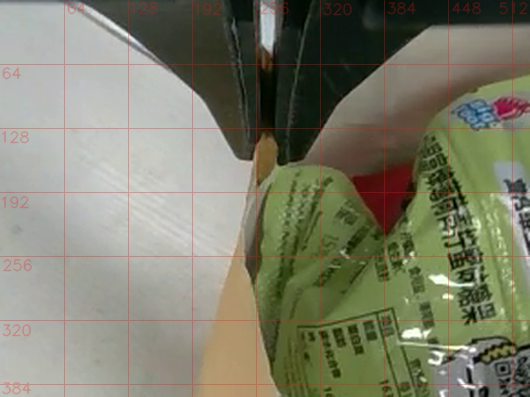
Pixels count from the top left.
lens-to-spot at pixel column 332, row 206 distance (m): 0.167
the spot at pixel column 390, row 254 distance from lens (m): 0.151
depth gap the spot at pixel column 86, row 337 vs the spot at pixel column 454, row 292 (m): 0.190
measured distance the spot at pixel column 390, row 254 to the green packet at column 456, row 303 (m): 0.017
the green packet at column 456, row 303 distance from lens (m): 0.145
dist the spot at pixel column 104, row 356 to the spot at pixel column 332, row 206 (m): 0.203
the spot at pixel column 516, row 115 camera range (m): 0.153
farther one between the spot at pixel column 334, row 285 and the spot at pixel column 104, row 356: spot at pixel column 104, row 356
